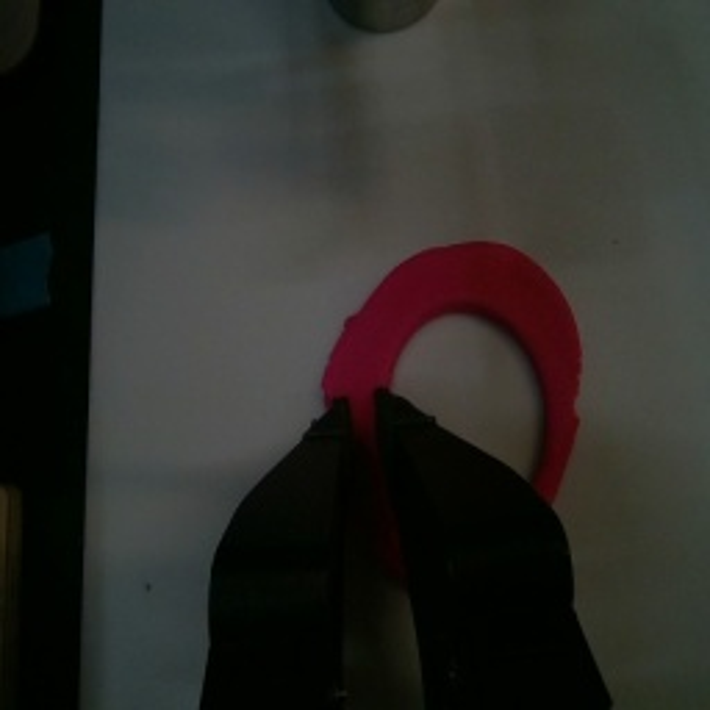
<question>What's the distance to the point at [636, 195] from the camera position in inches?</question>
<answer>about 6.1 inches</answer>
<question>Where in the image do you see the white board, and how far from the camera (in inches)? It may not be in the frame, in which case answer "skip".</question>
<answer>[223, 281], 6.1 inches</answer>
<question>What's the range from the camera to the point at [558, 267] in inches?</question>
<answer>about 5.9 inches</answer>
